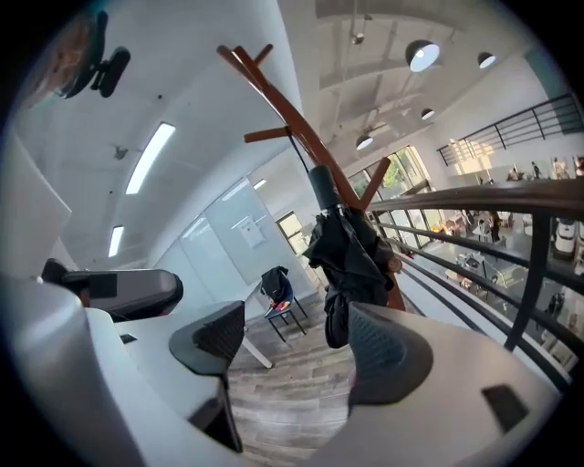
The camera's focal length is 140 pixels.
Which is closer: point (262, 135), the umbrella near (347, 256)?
The umbrella near (347, 256).

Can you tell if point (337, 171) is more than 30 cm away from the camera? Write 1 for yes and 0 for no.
0

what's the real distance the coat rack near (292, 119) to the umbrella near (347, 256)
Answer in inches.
Roughly 8.6 in.

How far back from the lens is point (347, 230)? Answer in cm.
Roughly 15.8 cm.

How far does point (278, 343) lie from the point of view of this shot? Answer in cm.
Roughly 155.5 cm.

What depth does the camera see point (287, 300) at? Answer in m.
Roughly 1.645 m.

